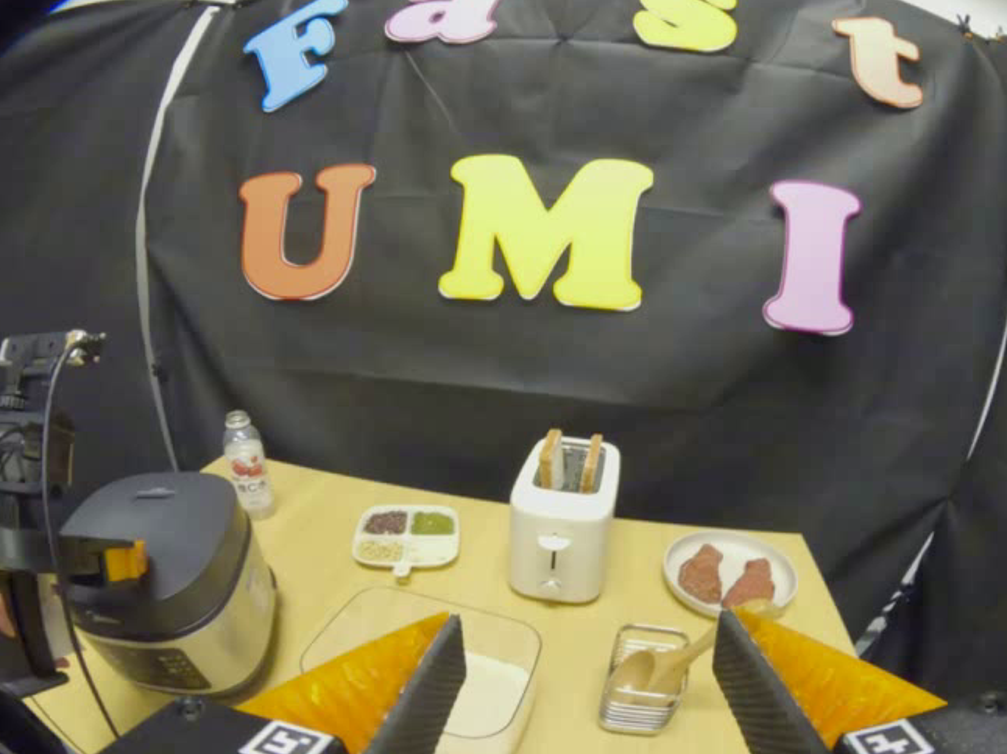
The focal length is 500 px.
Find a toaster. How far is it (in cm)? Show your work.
Location: (563, 517)
Endpoints: (510, 511), (608, 526)
Size in the image = √((608 - 510)² + (526 - 511)²) = 99 px
Real size ≈ 11.6 cm
Depth = focal length × real size / size in the image = 500 × 11.6 / 99 = 58.6 cm
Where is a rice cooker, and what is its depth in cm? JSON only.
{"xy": [181, 623], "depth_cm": 29.5}
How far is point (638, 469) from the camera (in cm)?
92.6
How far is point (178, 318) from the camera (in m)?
0.830
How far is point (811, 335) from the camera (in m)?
0.804
